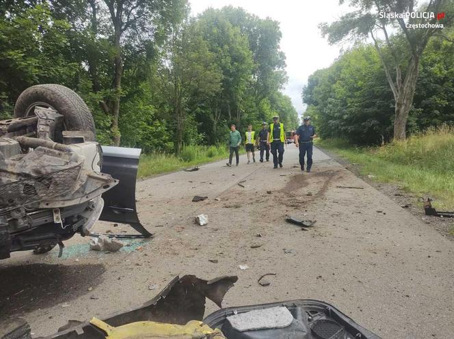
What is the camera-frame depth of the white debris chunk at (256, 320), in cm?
181.2
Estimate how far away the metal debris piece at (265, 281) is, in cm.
309.2
